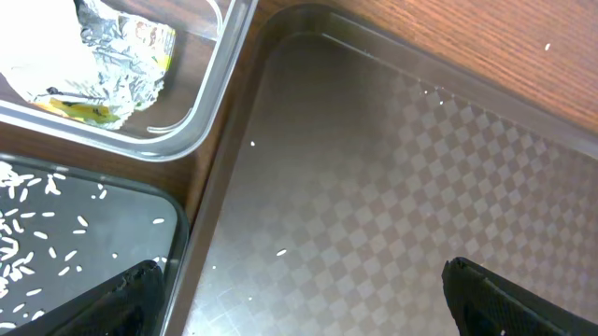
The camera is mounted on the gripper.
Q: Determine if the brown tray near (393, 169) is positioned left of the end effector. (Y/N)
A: N
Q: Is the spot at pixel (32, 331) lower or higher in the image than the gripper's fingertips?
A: lower
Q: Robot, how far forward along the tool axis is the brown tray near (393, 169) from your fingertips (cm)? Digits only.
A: 14.2
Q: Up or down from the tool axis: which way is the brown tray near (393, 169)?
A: down
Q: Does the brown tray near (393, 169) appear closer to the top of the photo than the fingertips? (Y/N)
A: Y
